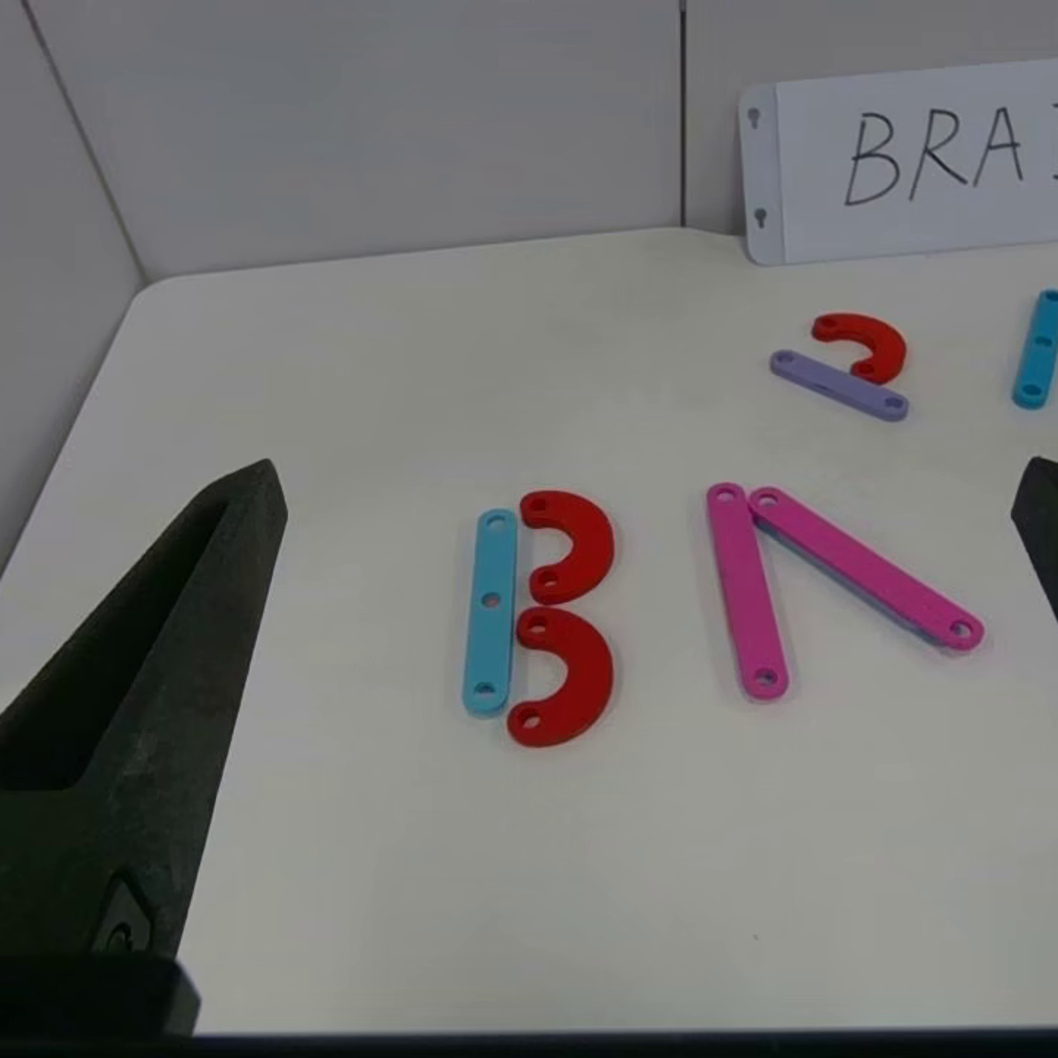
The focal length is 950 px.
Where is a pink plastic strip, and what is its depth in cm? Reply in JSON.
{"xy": [916, 604], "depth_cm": 41.5}
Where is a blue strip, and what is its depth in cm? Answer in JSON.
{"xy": [491, 604], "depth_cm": 44.0}
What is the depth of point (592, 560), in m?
0.452
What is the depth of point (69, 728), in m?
0.079
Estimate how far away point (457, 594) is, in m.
0.454
